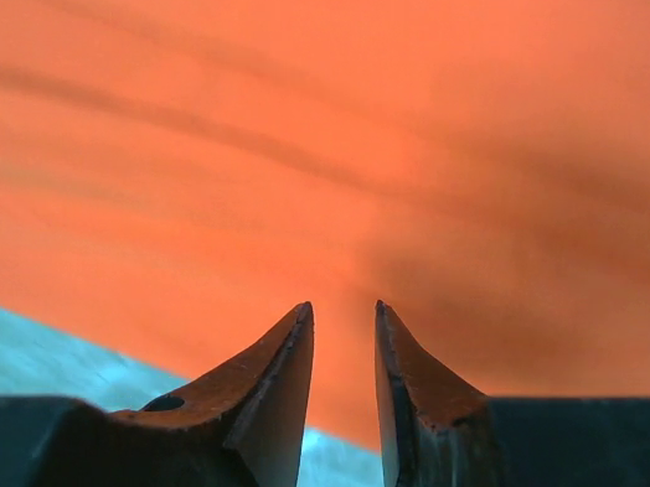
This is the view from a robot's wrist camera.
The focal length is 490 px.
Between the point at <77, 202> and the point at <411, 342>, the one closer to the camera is the point at <411, 342>.
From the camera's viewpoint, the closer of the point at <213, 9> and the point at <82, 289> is the point at <213, 9>.
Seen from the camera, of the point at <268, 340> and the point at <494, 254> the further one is the point at <494, 254>.
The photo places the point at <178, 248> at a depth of 7.5 inches.
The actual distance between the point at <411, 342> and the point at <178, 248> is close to 4.5 inches.
